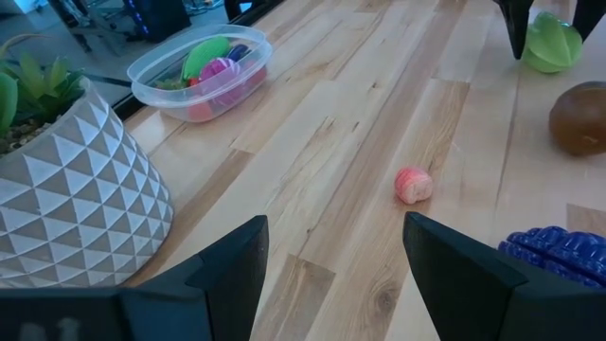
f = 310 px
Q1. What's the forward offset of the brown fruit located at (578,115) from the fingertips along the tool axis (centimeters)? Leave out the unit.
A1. 13.2

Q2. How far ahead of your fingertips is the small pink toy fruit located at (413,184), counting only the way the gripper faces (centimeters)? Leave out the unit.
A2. 11.8

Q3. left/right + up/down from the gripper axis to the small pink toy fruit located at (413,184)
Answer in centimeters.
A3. 7.0 right; 3.1 down

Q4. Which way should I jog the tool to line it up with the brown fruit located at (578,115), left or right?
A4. right

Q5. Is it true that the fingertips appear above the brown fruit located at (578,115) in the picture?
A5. no

